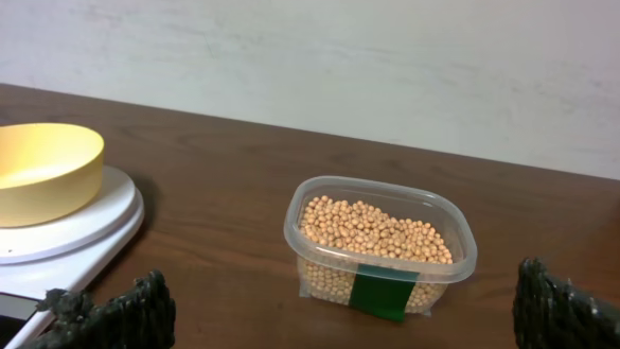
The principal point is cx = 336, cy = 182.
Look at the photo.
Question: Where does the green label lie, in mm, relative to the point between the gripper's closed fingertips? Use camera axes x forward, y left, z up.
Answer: (182, -36, -57)

